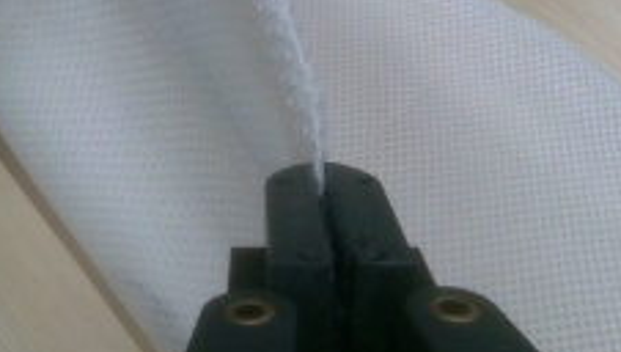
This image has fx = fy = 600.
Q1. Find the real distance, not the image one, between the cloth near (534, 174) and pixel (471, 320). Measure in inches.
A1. 7.8 inches.

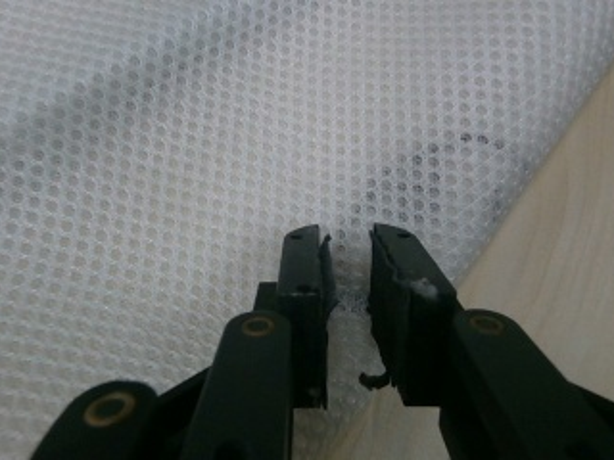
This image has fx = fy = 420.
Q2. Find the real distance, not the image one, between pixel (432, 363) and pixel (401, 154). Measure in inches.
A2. 2.1 inches.

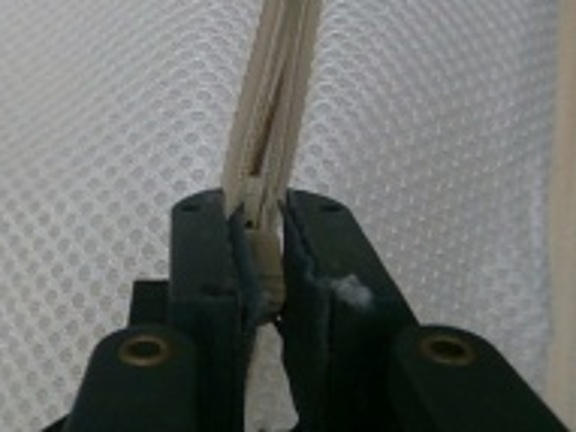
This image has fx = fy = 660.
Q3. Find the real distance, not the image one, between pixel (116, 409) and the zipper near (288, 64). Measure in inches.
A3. 4.7 inches.

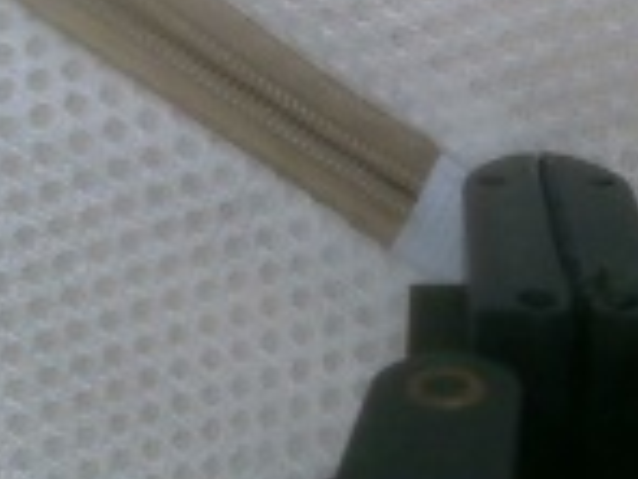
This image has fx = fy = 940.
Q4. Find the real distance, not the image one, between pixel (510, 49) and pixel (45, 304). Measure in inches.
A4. 2.6 inches.

